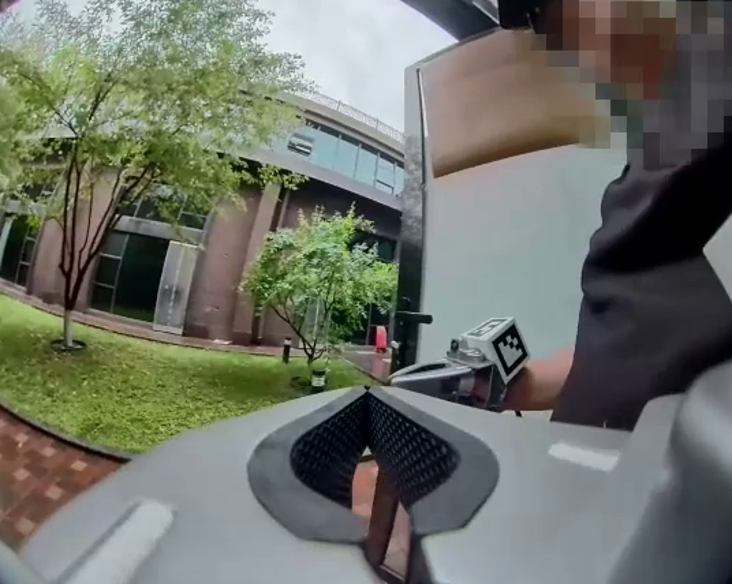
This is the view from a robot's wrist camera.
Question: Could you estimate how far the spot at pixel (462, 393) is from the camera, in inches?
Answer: It's about 9.5 inches away.

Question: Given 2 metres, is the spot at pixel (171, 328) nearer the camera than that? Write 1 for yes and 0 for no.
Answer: 0

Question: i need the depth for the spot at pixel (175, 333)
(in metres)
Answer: Somewhere near 4.367 metres.

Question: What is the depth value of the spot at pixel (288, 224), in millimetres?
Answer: It's roughly 6267 millimetres from the lens.

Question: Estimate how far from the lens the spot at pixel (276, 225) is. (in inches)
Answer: 239.4 inches.

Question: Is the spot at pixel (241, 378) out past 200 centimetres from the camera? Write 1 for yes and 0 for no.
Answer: 1

